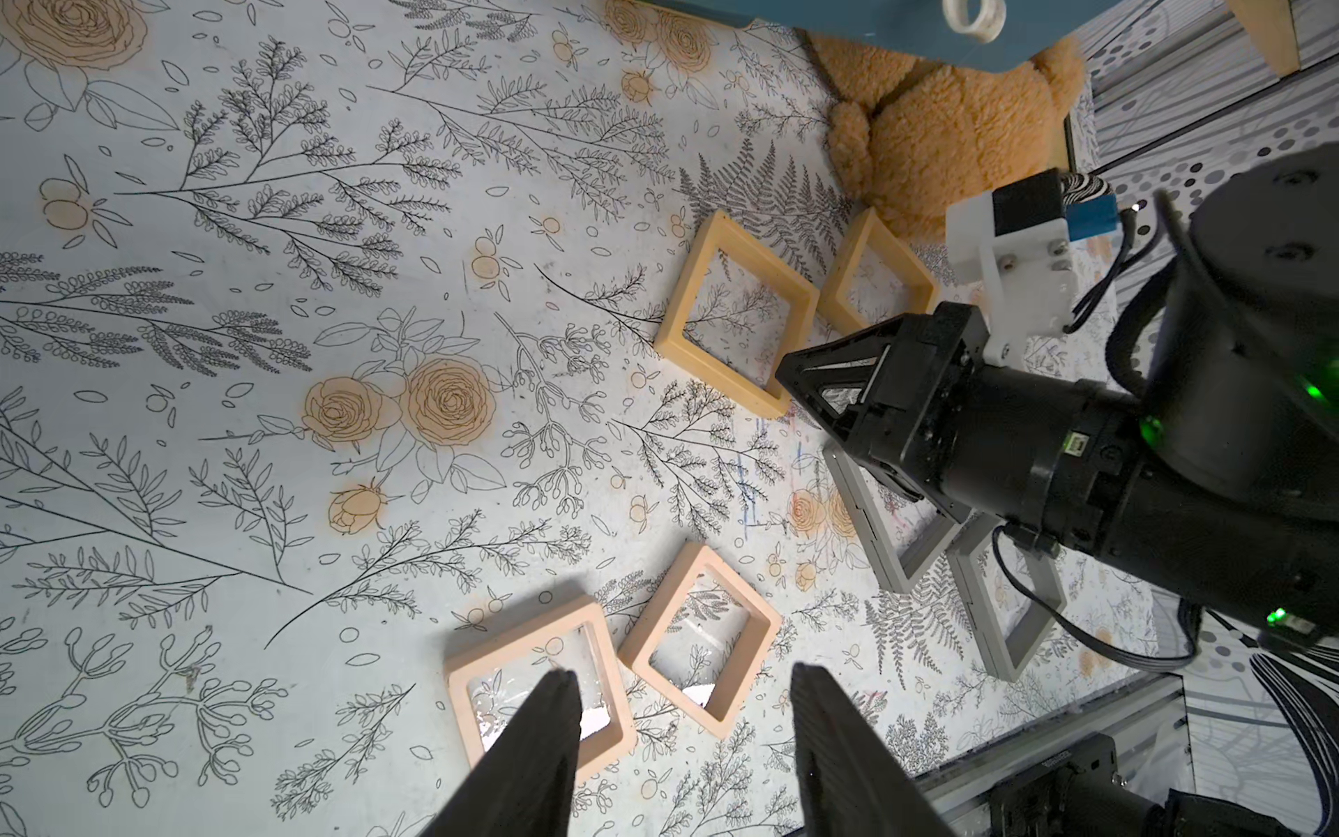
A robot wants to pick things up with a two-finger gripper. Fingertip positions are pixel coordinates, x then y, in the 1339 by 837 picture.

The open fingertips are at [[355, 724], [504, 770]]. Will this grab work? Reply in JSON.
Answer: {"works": false, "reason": "slips"}

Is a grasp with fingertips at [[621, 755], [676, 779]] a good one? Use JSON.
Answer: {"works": false, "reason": "finger_hits_object"}

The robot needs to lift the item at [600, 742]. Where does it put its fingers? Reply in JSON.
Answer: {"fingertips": [[435, 730], [614, 612]]}

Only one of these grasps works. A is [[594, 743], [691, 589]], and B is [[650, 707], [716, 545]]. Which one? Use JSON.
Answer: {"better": "B", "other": "blocked"}

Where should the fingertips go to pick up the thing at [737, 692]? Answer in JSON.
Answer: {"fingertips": [[654, 709], [736, 566]]}

